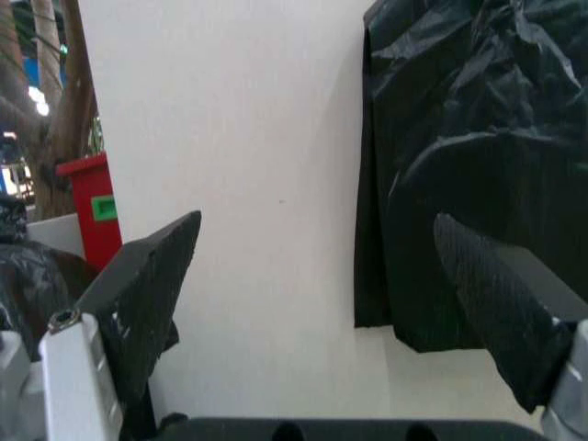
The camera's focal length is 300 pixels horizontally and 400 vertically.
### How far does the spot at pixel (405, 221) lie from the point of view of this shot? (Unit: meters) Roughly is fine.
0.44

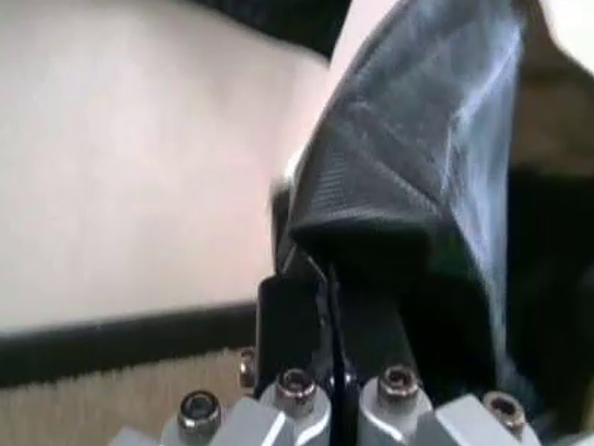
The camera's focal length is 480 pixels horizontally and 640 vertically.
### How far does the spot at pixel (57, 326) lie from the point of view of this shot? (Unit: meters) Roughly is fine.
0.45

